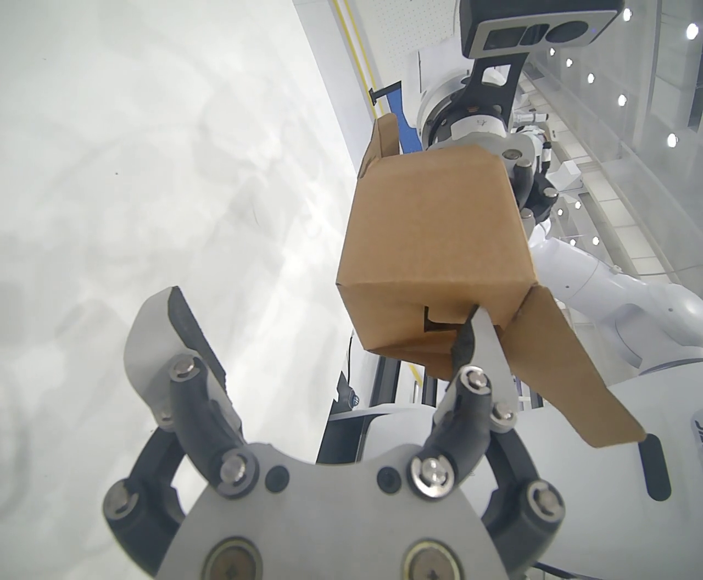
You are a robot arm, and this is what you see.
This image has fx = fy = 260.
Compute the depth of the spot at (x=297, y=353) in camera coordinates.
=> 362 mm
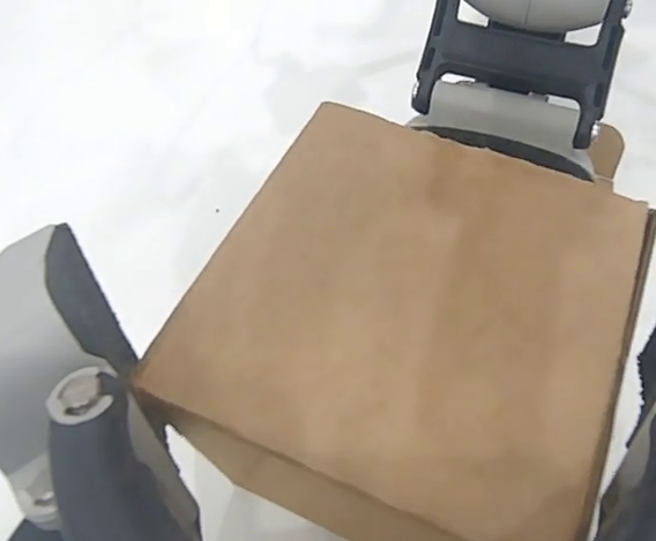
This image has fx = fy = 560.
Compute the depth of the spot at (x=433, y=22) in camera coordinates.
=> 140 mm
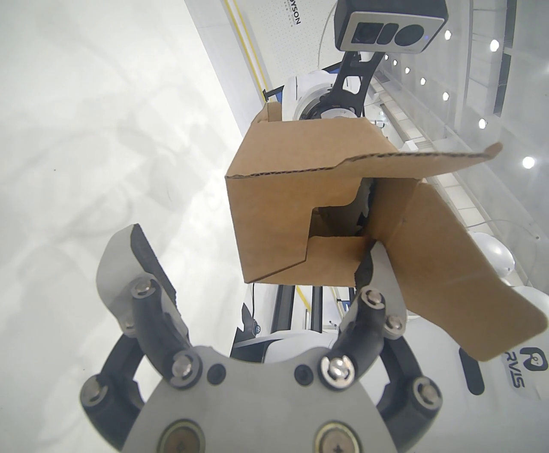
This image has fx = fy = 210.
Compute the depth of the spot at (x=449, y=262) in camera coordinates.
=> 77 mm
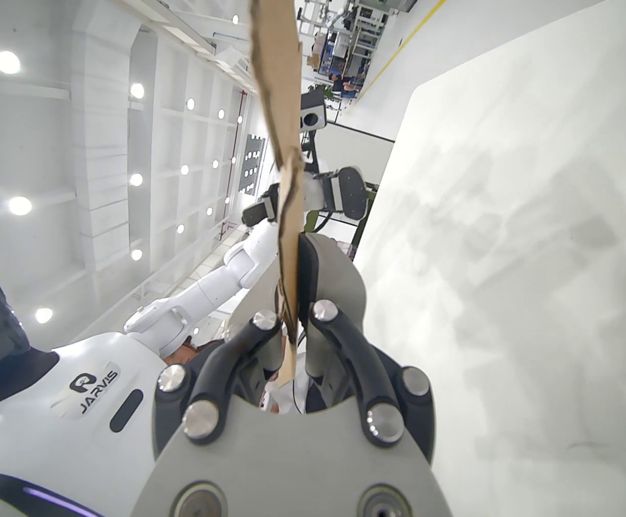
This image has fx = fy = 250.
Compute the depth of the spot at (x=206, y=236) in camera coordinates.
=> 6669 mm
